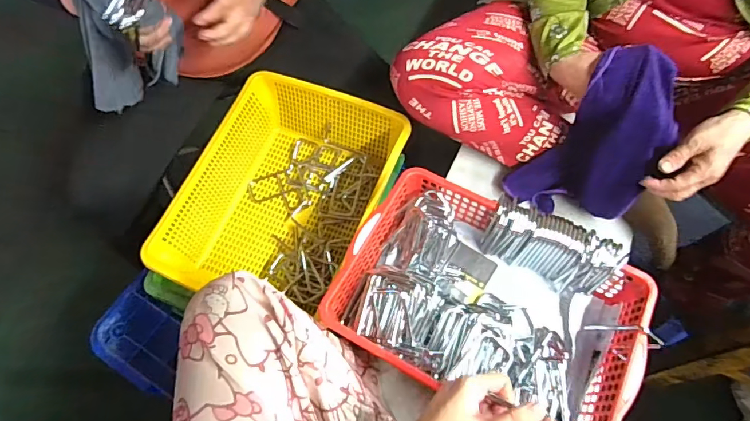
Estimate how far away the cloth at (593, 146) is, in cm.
64.5
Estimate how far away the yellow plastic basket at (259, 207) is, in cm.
78.2
